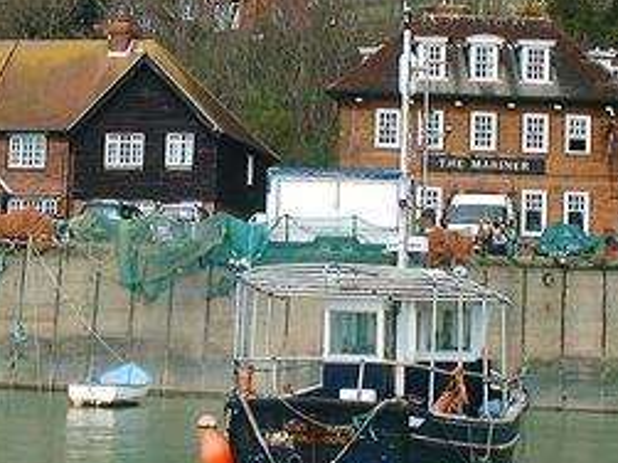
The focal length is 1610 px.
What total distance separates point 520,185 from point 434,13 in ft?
28.1

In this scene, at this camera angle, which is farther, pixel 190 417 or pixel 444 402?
pixel 190 417

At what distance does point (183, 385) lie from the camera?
4841 cm

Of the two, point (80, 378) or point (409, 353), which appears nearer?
point (409, 353)

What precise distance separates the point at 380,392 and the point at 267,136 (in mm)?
49066

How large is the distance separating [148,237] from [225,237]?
237 cm

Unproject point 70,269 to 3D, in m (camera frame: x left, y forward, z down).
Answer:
(7.37, 49.38, 1.18)

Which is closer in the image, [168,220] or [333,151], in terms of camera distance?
[168,220]

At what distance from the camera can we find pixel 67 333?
1932 inches

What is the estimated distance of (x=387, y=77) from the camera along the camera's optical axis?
194ft

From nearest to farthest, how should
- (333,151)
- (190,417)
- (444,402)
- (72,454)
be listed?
(444,402)
(72,454)
(190,417)
(333,151)

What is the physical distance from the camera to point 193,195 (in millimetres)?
60429

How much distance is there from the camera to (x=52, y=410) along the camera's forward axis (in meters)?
43.8

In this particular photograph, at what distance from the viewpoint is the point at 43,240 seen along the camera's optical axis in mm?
49389

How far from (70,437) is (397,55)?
2639cm

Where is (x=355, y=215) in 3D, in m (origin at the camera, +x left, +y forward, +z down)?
(-1.40, 48.47, -0.49)

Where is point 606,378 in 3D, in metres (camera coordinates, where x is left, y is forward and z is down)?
(-8.60, 47.20, 4.22)

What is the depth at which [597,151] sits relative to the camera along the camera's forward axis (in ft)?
193

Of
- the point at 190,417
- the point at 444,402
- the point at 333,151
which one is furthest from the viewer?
the point at 333,151

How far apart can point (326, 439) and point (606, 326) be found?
72.6ft

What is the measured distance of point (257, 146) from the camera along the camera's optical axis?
218 ft

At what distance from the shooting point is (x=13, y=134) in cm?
6070

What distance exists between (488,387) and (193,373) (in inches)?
728
